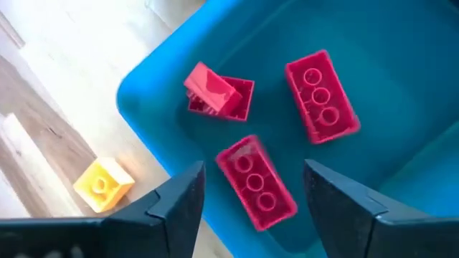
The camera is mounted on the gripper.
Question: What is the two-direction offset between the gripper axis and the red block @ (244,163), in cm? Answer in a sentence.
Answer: The sideways and vertical offset from the gripper's axis to the red block @ (244,163) is 0.2 centimeters left and 3.3 centimeters down.

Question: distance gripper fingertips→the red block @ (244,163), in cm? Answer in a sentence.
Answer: Measured from the fingertips, the red block @ (244,163) is 7.4 centimeters away.

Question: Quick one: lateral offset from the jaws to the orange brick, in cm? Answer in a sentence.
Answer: To be in line with the orange brick, the fingertips should slide 11.9 centimeters left.

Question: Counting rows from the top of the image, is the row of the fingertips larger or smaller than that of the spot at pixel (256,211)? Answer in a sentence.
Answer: The row number is smaller for the fingertips.

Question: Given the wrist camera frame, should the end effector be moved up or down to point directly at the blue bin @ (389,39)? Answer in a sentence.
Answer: Aiming the end effector at the blue bin requires, in the camera image, a move up.

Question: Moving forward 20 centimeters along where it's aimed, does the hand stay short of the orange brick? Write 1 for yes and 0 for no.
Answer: 0

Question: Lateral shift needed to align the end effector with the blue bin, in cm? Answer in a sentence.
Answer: The side-to-side move that centers the gripper on the blue bin is 12.2 centimeters right.

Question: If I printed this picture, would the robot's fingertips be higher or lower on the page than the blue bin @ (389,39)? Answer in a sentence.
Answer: In the picture, the robot's fingertips appear lower than the blue bin @ (389,39).

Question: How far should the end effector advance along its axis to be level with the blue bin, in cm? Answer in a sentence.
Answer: Ignoring sideways offset, the blue bin is ahead of the fingertips along the gripper's axis by 11.5 centimeters.

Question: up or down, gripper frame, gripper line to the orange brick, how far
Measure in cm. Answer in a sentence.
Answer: In the tool frame, the orange brick's up/down displacement from the approach line is 5.4 centimeters down.

